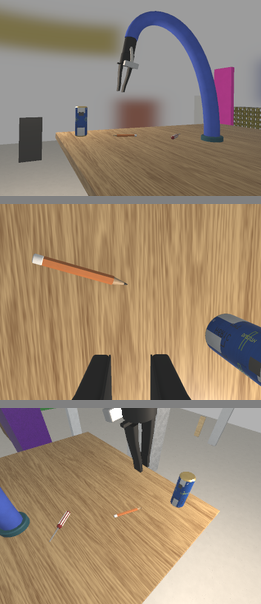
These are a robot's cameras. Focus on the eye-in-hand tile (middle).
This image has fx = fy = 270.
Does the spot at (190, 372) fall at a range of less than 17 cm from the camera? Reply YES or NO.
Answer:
NO.
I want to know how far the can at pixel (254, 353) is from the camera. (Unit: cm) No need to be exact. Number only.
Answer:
26
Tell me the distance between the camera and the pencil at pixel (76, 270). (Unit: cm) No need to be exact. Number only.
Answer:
29
